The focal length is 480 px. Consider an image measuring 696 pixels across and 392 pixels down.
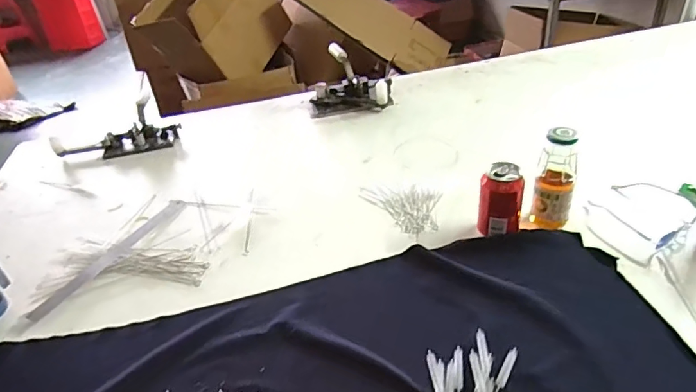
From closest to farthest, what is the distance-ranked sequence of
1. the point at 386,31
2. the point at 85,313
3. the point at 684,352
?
the point at 684,352 → the point at 85,313 → the point at 386,31

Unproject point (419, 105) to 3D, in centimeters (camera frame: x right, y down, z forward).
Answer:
(17.2, -21.7, 115.4)

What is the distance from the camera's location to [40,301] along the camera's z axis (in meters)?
0.702

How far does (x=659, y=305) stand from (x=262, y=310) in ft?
1.720

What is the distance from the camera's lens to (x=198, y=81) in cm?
181.5

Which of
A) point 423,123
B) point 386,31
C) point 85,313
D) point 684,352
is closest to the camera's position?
point 684,352

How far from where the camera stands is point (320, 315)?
2.149ft

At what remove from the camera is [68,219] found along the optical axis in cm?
92.7

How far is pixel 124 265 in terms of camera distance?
2.488ft

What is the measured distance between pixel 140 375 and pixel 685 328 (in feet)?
2.205

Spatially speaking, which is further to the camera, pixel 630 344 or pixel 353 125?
pixel 353 125

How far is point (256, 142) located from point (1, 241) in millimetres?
518

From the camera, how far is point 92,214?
0.930 metres

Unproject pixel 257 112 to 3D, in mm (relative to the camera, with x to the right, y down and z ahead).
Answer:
(-222, -206, 1181)

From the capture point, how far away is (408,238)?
0.774m

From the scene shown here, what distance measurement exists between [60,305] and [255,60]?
1405 millimetres

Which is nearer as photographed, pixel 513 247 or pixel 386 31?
pixel 513 247

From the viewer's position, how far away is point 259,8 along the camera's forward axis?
1.884 metres

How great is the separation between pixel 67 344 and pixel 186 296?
0.531 ft

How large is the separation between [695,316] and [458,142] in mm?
524

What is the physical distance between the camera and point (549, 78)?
117.8 cm

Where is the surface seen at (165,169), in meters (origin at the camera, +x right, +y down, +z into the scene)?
(-0.409, -0.058, 1.074)
